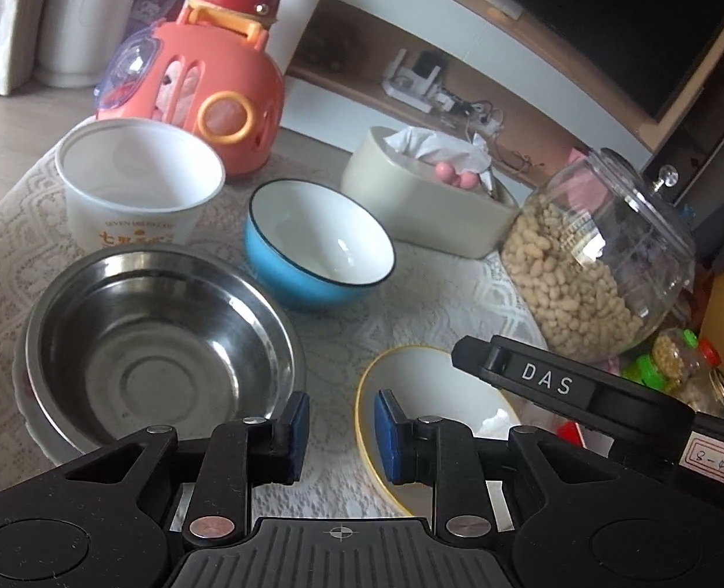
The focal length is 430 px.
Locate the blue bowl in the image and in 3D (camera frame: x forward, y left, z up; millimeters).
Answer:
[320, 246], at (432, 41, 48)

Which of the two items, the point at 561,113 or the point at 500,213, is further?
the point at 561,113

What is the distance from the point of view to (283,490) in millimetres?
268

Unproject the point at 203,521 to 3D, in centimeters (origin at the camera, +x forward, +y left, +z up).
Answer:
(6.0, 2.5, -3.7)

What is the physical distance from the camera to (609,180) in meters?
0.496

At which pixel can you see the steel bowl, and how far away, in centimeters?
(160,345), 28.6 centimeters

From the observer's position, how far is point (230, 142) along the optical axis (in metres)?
0.419

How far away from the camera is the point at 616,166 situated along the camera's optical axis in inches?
19.34

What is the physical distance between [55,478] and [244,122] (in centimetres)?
41.8

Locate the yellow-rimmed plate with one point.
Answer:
[432, 377]

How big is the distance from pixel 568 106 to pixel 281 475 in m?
1.965

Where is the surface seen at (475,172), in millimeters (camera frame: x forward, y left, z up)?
(546, -150, 159)

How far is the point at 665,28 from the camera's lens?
4.527 feet

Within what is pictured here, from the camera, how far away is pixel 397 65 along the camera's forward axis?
5.677ft

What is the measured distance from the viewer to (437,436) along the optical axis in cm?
9.7

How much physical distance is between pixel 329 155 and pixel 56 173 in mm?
1353

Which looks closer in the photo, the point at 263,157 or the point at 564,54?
the point at 263,157

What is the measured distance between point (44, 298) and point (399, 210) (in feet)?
1.315

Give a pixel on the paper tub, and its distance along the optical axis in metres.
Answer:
(139, 189), 0.385 metres

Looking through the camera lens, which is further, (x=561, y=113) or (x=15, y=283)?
(x=561, y=113)

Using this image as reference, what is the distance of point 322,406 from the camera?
1.092 ft
